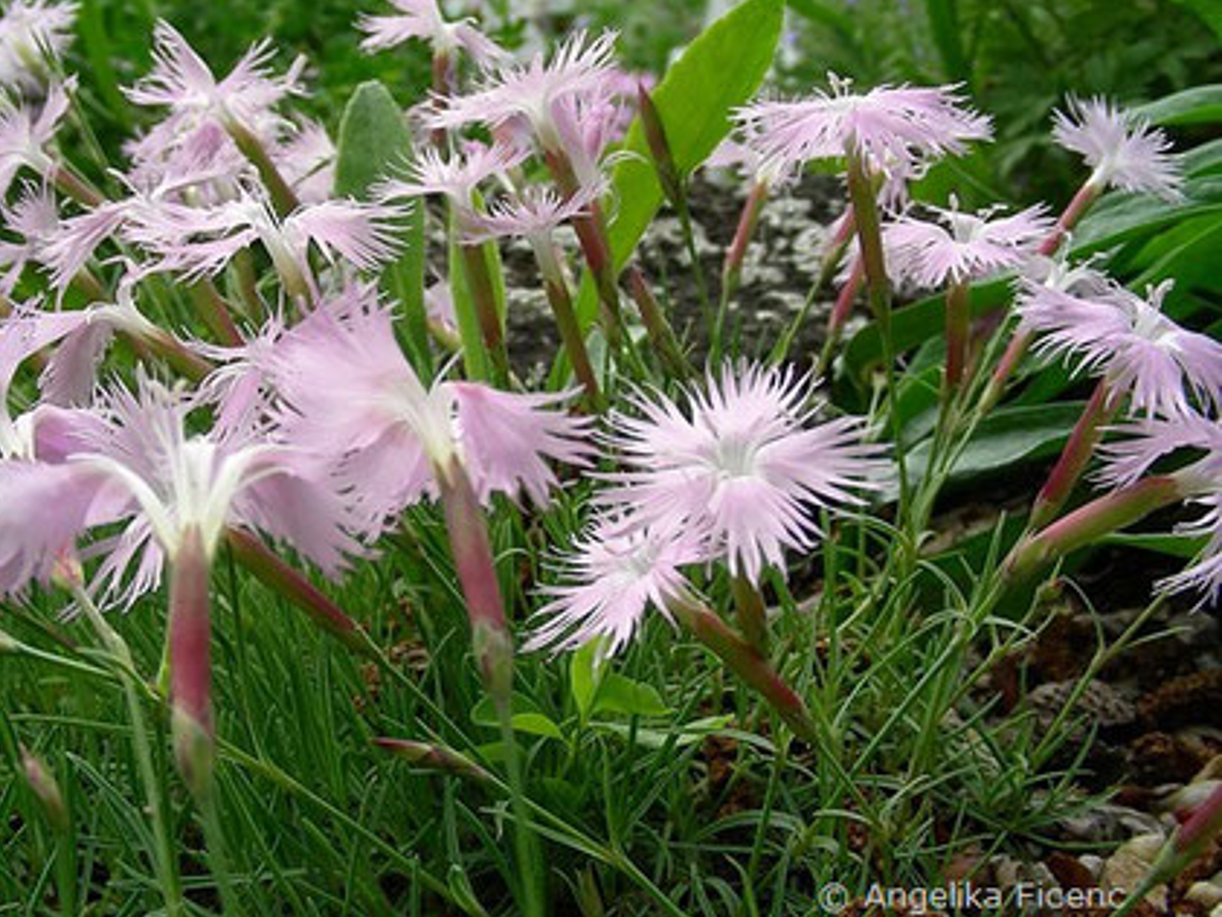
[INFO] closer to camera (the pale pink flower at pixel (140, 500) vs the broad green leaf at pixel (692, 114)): The pale pink flower.
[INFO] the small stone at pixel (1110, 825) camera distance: 34.1 cm.
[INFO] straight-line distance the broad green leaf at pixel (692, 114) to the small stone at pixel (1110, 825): 11.3 cm.
